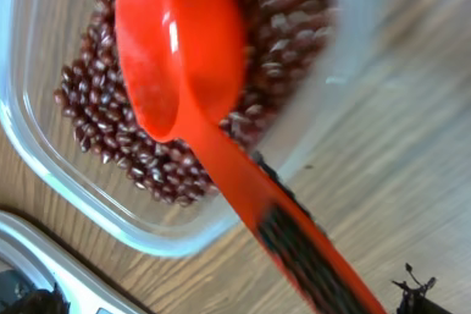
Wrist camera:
Which direction should the gripper move sideways to line up with the orange scoop seen at 179,23?
[1] left
[2] right
=> [1] left
Can you tell me whether moving the gripper 4 centimeters forward would leave its fingertips short of the orange scoop seen at 179,23?
[1] No
[2] Yes
=> [2] Yes
